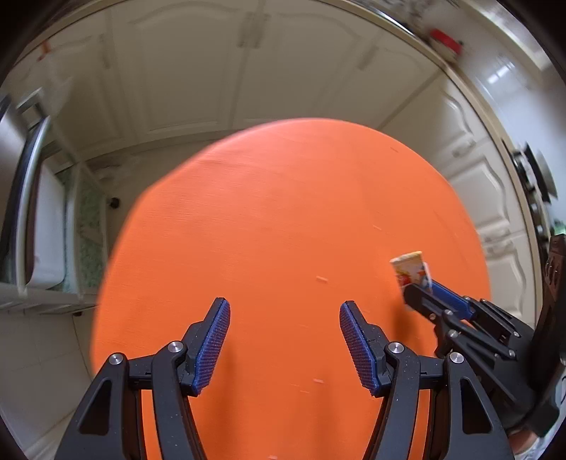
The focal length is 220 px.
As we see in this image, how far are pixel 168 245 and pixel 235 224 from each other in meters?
0.056

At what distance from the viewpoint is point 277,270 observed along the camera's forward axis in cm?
17.4

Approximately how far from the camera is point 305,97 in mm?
738

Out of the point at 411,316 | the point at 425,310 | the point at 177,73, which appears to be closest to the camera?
the point at 425,310

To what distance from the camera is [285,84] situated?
2.114 feet

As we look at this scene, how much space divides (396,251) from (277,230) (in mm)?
135

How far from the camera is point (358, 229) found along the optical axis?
209mm

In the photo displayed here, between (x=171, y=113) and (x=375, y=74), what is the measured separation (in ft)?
2.637

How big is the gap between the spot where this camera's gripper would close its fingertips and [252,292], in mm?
41

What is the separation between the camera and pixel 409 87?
2.207ft

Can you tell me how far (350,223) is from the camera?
207 mm

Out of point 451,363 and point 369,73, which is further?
point 369,73

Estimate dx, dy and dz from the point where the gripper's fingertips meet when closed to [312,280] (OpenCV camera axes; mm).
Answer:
(25, -7, 51)

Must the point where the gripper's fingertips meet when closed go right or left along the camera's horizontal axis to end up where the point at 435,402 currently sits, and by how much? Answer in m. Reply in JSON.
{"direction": "right", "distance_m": 0.060}

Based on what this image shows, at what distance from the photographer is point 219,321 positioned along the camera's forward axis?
9.7cm

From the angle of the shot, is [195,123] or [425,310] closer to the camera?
[425,310]

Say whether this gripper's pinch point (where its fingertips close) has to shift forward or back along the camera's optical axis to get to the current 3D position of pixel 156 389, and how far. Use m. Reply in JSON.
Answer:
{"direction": "back", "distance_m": 0.081}

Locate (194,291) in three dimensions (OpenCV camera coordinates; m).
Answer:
(-0.065, 0.033, 0.151)

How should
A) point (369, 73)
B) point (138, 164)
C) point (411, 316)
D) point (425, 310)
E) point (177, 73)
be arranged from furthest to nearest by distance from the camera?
point (138, 164) → point (369, 73) → point (177, 73) → point (411, 316) → point (425, 310)

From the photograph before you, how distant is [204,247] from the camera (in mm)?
161

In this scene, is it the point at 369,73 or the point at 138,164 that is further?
the point at 138,164

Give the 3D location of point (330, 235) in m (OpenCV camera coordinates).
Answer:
(0.043, -0.011, 0.197)

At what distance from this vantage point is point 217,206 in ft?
0.564

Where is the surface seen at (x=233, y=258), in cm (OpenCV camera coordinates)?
(-3.8, 0.9, 16.6)

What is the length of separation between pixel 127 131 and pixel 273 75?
1.981 feet

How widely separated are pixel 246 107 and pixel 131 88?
0.460 meters

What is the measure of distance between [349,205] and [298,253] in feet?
0.255
